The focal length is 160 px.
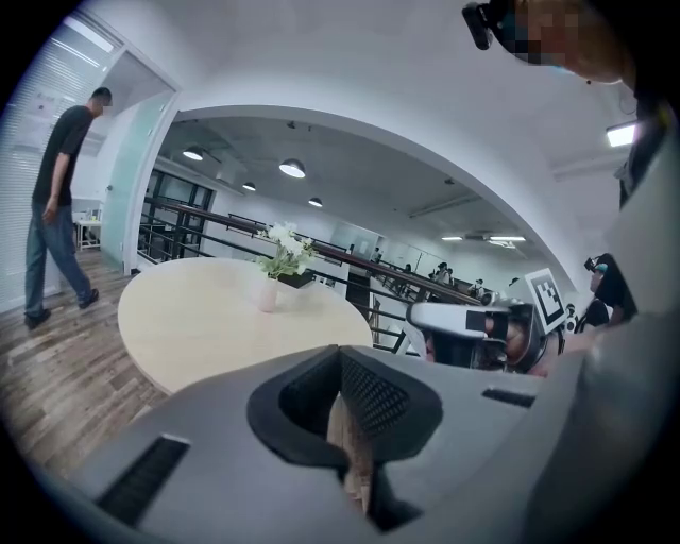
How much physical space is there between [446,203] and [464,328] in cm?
491.8

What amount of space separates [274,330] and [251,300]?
0.660 feet

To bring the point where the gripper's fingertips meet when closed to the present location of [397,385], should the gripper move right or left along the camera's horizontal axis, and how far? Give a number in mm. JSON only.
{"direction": "right", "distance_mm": 19}

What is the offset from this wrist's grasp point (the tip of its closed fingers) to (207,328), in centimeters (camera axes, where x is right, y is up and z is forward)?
(-35.7, -10.0, 22.9)

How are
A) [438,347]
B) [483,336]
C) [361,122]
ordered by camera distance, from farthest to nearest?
[361,122]
[438,347]
[483,336]

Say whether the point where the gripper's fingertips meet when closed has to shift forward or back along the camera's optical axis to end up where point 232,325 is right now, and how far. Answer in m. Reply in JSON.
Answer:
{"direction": "forward", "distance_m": 0.285}

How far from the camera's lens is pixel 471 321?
0.421ft

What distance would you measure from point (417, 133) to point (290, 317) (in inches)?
70.61

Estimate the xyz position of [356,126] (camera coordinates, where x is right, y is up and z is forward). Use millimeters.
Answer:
(150, 1323, 1179)

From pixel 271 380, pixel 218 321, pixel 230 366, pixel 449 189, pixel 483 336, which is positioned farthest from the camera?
pixel 449 189

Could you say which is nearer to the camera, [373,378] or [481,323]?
[373,378]

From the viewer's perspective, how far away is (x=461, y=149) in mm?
1174

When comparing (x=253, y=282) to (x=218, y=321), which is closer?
(x=218, y=321)

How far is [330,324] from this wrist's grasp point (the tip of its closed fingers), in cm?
52.5

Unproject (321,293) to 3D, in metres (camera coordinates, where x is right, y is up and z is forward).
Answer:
(-0.108, -0.134, 0.913)

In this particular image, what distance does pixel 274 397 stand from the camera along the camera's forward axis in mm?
55

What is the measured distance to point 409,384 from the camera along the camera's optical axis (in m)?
0.062

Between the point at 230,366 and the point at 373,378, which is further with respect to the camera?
the point at 230,366

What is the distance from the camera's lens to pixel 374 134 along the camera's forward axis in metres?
1.214

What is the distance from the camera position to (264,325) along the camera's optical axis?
454 mm

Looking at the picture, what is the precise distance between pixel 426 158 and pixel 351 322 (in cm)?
169.6

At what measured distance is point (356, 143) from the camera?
2743 millimetres

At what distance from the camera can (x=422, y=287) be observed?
136.6cm

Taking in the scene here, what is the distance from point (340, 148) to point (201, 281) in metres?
3.695

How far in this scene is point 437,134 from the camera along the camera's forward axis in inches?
44.92

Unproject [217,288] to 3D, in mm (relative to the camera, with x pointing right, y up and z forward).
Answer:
(-491, -71, 548)

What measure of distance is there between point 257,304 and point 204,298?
0.193 meters
